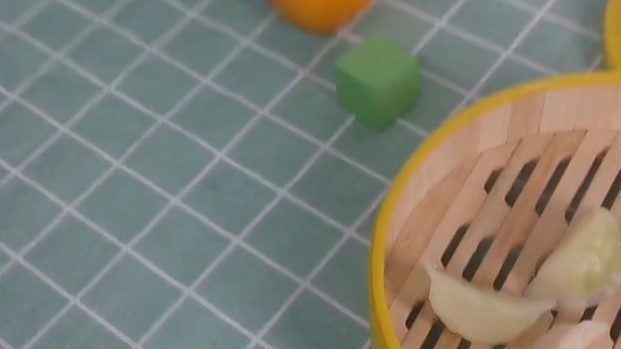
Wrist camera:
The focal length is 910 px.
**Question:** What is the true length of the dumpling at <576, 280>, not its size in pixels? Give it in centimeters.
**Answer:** about 4.7 cm

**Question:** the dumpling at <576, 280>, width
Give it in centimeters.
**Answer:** about 3.3 cm

